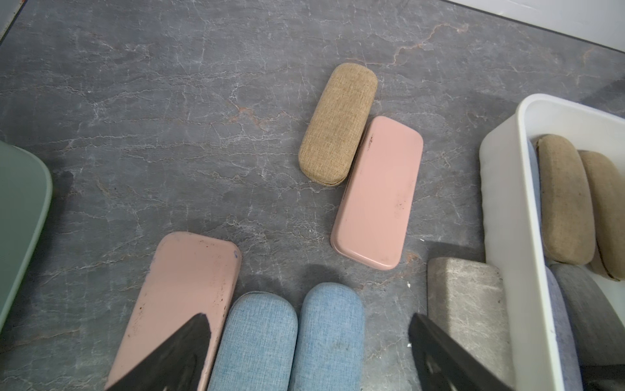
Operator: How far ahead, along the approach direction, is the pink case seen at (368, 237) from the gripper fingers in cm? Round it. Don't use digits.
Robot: Twelve centimetres.
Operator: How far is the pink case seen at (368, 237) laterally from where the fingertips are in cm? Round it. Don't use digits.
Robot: Six centimetres right.
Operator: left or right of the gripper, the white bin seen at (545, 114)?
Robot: Right.
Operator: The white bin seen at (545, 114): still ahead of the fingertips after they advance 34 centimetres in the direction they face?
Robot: No.
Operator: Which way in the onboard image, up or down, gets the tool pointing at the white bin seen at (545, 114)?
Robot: Up.
